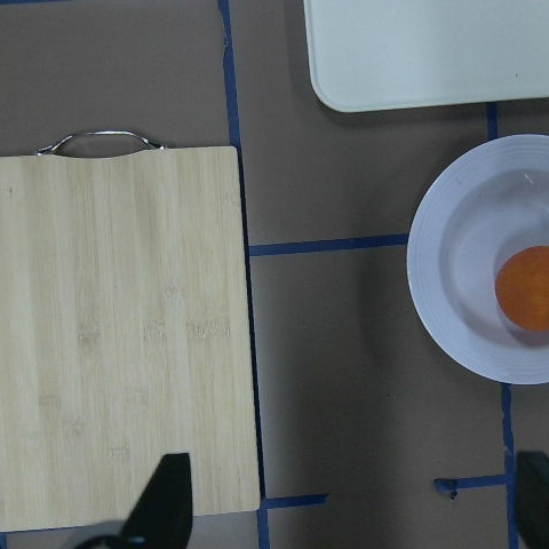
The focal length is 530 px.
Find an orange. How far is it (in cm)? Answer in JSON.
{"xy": [544, 283], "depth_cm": 43.7}
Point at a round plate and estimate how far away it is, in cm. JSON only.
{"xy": [518, 193], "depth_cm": 49.1}
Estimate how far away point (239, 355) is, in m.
0.481
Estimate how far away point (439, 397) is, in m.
0.508
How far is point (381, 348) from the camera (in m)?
0.502
